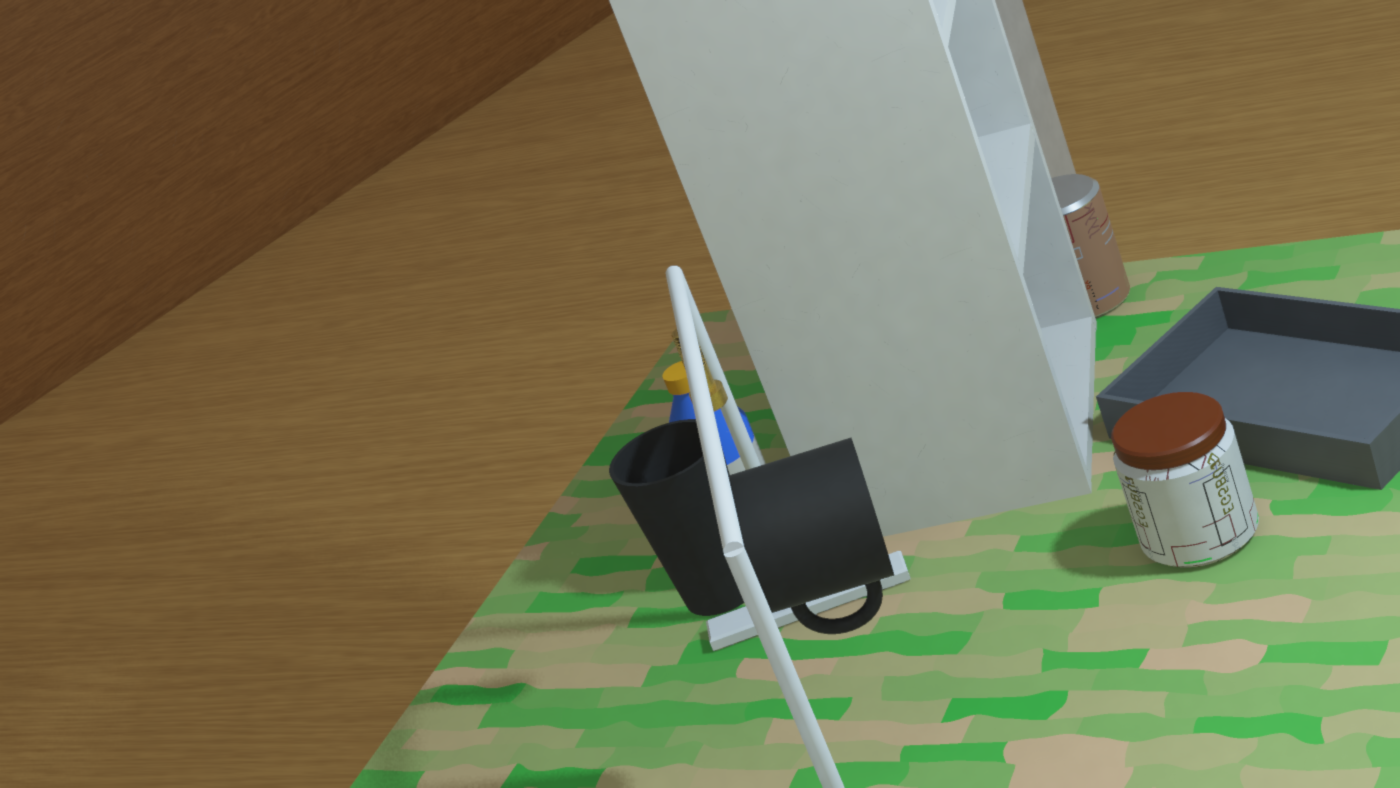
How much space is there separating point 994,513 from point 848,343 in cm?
18.5

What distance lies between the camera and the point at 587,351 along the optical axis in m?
3.789

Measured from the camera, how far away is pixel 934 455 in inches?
70.06

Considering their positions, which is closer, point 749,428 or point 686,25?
point 686,25

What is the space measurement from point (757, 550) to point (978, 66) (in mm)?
653

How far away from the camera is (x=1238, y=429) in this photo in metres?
1.718

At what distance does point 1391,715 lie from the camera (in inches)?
56.80

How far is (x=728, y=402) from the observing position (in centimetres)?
168.8

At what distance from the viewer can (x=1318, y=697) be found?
1.481 metres

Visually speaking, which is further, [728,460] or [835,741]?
[728,460]

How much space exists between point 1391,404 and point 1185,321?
19.8 cm

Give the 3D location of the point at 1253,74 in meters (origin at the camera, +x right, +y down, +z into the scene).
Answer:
(0.906, -0.523, 3.795)

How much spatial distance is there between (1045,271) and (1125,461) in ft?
1.223

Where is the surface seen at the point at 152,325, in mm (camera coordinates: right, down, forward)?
(-1089, -136, 4611)

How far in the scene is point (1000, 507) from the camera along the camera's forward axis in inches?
70.66

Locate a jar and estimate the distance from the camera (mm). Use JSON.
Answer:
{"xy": [1184, 479], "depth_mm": 1604}

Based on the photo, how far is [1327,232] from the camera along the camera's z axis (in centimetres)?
326.1

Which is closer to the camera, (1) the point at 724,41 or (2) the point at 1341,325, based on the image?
(1) the point at 724,41

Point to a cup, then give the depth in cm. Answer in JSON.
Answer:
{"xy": [678, 513], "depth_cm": 147.9}
